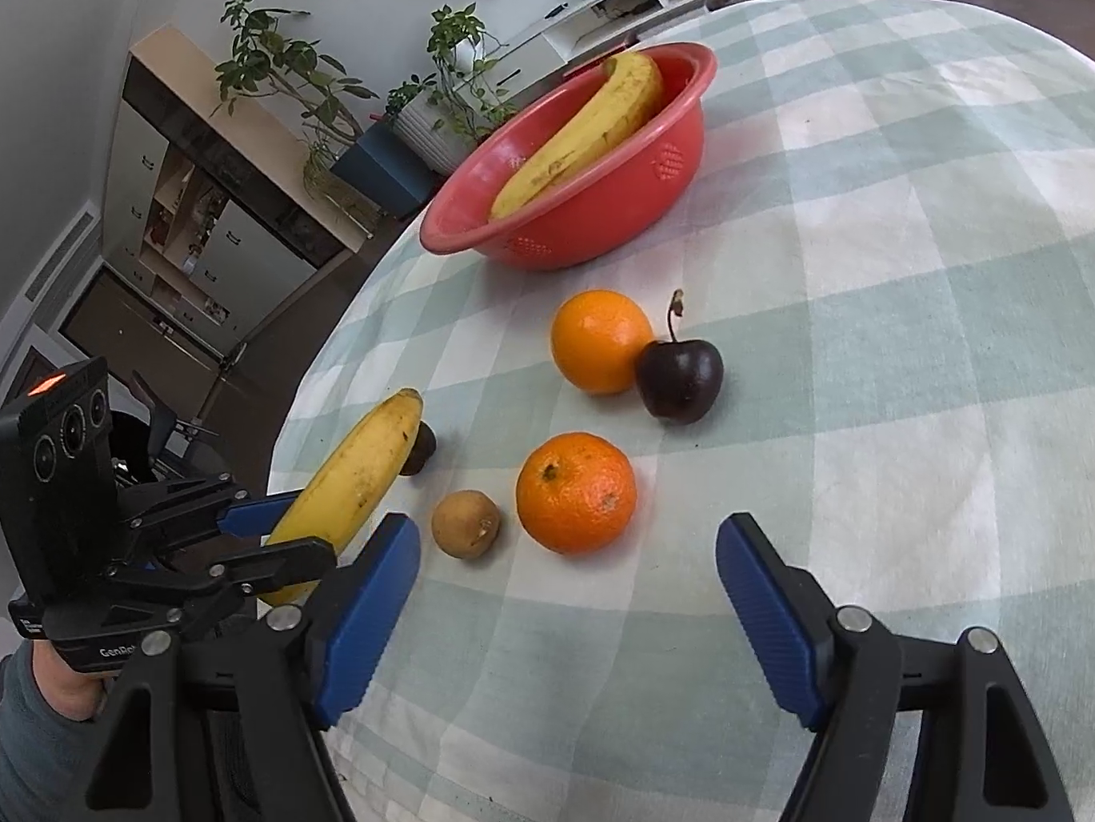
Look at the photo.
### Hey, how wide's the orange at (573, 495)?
3.7 centimetres.

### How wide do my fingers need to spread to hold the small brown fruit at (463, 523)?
2.5 centimetres.

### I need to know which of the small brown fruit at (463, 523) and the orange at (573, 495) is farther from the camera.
The small brown fruit.

